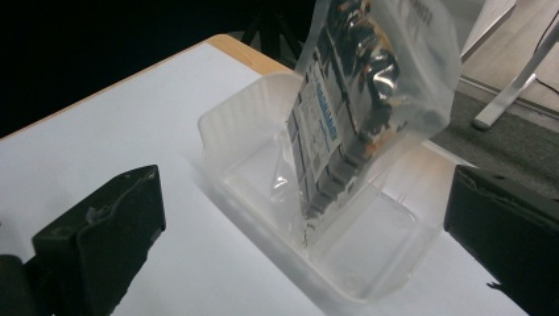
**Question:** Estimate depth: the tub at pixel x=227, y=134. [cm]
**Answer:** 33.6

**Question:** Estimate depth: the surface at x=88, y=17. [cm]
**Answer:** 97.6

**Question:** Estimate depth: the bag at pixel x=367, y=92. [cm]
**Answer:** 17.2

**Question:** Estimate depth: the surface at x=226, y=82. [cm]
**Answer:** 48.3

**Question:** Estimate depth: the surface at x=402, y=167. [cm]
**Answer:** 29.4

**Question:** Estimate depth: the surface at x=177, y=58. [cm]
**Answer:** 53.3

